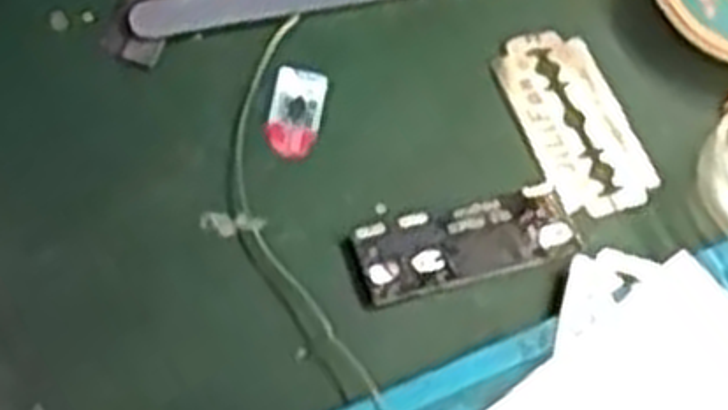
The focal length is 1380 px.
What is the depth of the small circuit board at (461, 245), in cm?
27.0
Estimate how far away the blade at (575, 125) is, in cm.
28.7
